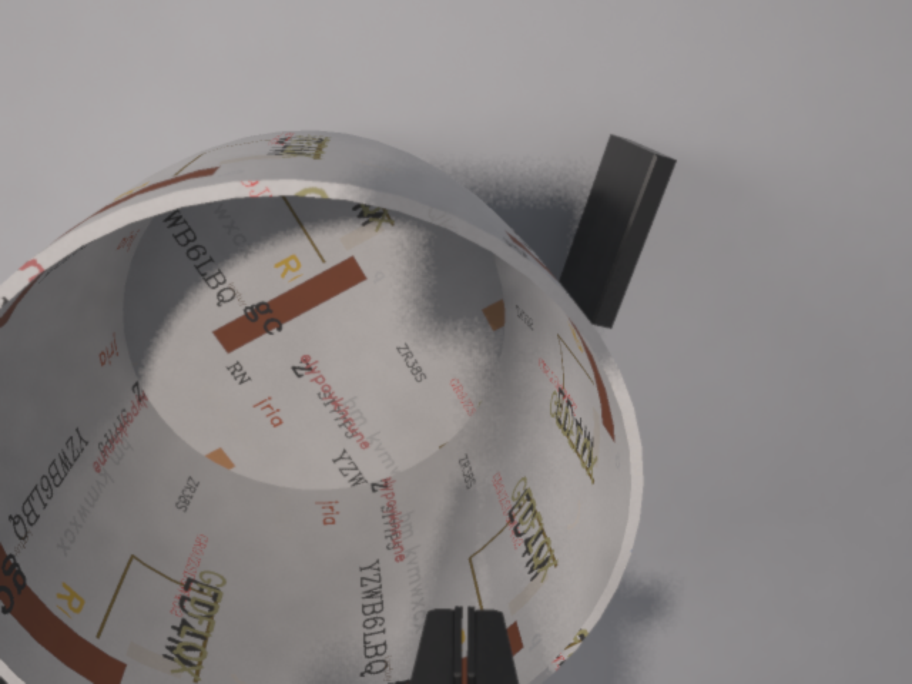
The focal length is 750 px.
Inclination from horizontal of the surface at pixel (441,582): 87°
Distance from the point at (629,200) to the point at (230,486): 0.166 metres
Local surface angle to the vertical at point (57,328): 4°
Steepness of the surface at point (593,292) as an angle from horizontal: 90°
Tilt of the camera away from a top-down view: 25°
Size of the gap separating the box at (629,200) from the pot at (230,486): 0.013 metres
